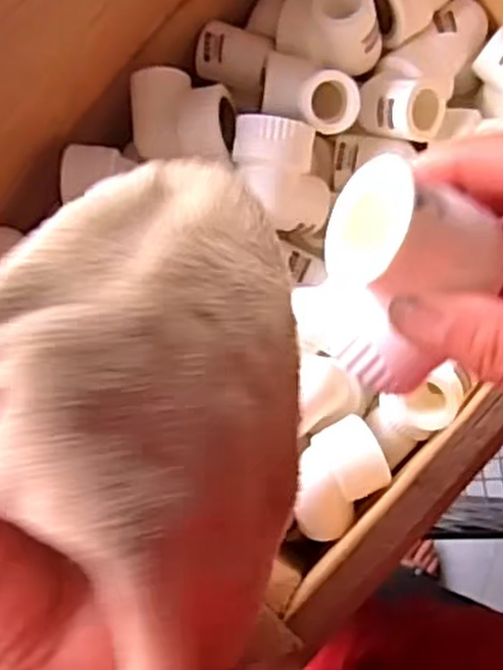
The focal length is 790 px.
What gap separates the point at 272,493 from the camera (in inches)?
9.97

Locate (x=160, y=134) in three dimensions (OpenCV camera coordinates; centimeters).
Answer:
(-5.1, -11.5, 47.7)

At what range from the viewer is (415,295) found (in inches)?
8.76

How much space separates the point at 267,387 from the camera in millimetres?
242

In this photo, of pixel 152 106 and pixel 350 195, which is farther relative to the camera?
pixel 152 106

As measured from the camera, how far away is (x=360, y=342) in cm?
23.9

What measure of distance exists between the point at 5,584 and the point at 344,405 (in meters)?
0.260

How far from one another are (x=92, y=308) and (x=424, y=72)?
0.361 meters

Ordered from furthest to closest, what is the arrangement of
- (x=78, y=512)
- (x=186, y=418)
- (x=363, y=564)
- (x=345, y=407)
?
(x=345, y=407), (x=363, y=564), (x=186, y=418), (x=78, y=512)

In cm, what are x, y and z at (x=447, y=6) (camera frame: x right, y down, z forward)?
(12.3, -20.3, 50.5)

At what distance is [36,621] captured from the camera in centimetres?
22.8

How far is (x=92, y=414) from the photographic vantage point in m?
0.192

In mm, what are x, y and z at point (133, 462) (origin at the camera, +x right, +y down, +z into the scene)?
(-29, 32, 194)

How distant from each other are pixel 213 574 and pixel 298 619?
78mm

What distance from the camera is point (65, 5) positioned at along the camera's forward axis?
1.353ft

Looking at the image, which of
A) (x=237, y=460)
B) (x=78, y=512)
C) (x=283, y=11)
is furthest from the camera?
(x=283, y=11)

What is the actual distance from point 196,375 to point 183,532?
4.2cm

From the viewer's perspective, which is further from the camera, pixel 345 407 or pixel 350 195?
pixel 345 407

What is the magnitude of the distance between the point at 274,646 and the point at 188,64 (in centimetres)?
38.1

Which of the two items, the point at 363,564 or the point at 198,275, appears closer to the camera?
the point at 198,275

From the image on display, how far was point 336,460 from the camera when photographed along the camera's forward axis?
420 millimetres

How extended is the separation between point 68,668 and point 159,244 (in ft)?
0.421

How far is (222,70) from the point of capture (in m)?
0.522
